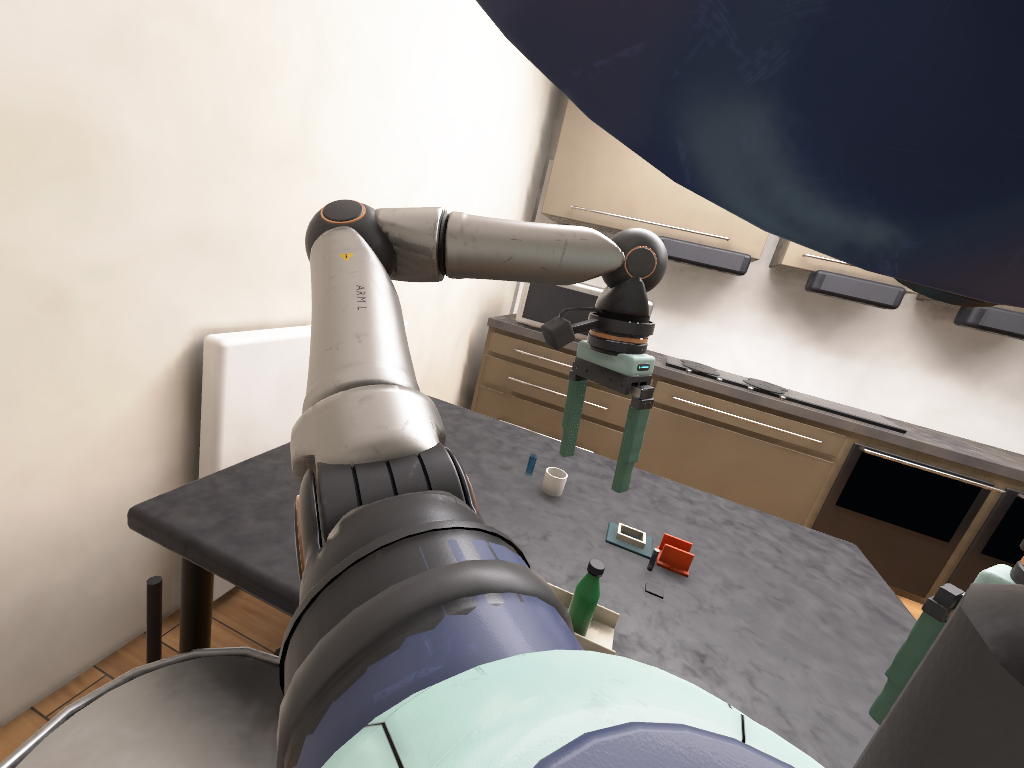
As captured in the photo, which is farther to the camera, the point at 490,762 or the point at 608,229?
the point at 608,229

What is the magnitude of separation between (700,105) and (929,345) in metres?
4.031

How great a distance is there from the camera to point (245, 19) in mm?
1066

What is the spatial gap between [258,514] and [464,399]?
8.500ft

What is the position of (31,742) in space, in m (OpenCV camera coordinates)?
(-0.682, 0.509, 0.610)

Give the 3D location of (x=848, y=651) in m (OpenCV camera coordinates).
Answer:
(0.663, 0.527, 0.847)

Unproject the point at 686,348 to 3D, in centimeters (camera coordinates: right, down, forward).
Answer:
(138.6, -28.2, 341.4)

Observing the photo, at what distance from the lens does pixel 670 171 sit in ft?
0.246

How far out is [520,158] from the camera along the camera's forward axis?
2988 millimetres

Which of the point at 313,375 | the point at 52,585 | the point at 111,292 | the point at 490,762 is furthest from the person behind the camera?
the point at 52,585

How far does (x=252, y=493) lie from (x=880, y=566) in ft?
10.697

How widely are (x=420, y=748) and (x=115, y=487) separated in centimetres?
145.3

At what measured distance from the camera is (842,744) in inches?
25.54

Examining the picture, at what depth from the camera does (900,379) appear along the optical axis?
3021 millimetres

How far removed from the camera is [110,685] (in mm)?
698

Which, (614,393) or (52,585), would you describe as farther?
(614,393)

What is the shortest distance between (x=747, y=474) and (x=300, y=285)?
2.638 meters

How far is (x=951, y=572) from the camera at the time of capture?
7.989 ft

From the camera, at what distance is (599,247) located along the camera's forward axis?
0.414 metres

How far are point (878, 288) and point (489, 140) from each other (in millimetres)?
2492

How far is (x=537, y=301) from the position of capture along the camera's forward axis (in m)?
2.848

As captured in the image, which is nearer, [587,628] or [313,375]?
[313,375]

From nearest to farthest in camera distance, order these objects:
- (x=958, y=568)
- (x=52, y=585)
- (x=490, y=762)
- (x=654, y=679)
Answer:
1. (x=490, y=762)
2. (x=654, y=679)
3. (x=52, y=585)
4. (x=958, y=568)
